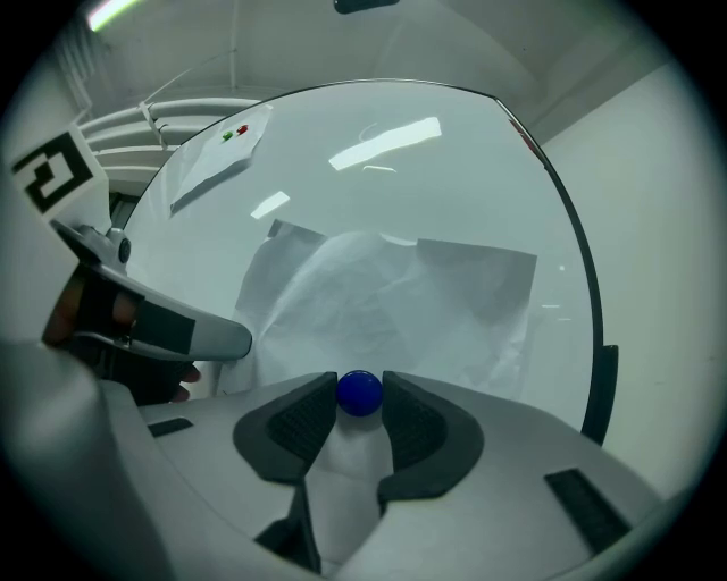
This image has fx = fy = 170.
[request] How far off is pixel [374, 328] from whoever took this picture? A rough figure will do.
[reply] Approx. 109 mm.
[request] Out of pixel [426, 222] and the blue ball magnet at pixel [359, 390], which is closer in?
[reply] The blue ball magnet at pixel [359, 390].
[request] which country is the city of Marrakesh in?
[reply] Marrakesh is in Morocco.
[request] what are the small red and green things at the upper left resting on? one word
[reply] Paper
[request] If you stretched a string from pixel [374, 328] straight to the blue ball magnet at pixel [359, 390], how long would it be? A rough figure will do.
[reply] Approx. 46 mm.
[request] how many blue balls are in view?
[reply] There is one blue ball.
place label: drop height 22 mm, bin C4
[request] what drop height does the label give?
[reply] The drop height is 22 mm.
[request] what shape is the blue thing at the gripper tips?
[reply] It's round, like a ball.
